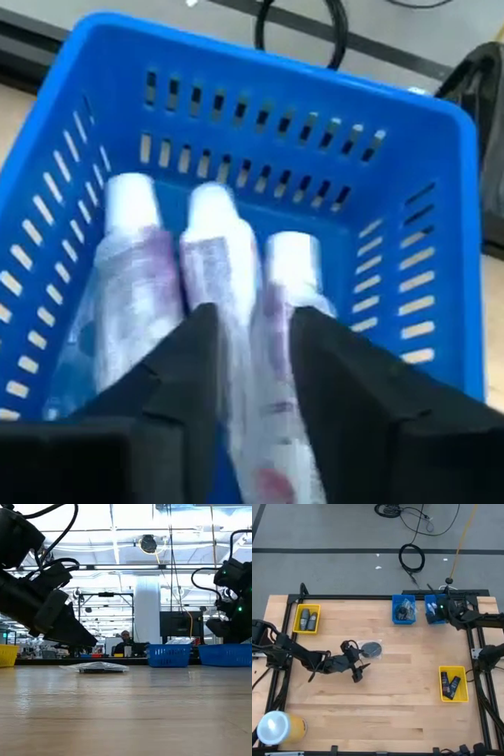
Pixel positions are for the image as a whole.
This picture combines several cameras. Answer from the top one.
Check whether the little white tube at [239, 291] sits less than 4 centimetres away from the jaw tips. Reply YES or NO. YES
